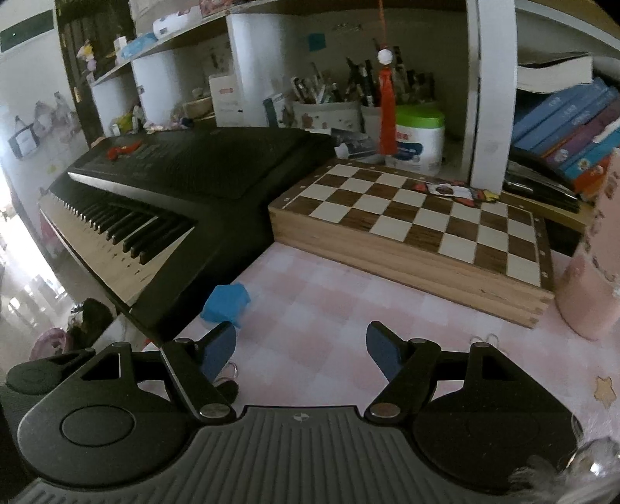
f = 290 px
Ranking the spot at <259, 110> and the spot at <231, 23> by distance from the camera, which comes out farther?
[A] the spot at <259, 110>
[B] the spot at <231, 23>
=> A
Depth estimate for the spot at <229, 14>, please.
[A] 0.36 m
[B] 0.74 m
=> A
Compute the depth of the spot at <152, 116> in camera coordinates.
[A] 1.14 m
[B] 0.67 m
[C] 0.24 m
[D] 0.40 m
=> B
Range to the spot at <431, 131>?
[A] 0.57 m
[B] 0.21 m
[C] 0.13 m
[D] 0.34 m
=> D
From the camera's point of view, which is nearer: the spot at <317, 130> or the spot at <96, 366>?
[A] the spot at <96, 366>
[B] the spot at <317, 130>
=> A
